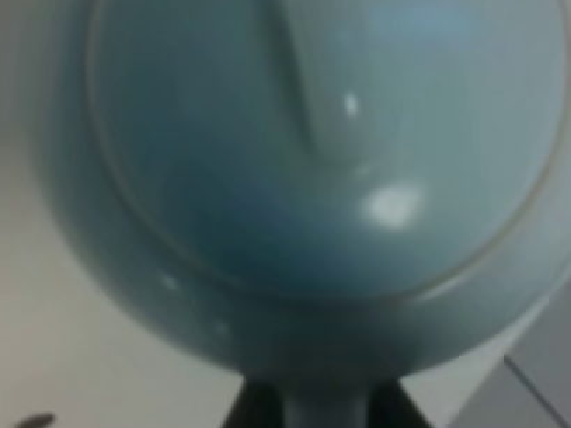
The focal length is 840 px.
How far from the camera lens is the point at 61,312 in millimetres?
245

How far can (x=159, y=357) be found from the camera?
27.8 centimetres

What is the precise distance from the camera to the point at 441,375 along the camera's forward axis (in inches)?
14.43

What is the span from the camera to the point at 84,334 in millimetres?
255

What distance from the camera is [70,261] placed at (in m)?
0.234

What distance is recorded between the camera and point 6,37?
183 mm

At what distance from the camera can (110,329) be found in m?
0.259

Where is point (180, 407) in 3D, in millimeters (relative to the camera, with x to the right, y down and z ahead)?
(-37, 68, 302)

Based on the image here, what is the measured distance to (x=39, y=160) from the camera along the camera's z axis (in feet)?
0.675

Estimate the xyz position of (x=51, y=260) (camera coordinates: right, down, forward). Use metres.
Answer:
(-0.064, 0.013, 0.230)

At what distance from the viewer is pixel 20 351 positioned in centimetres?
24.8
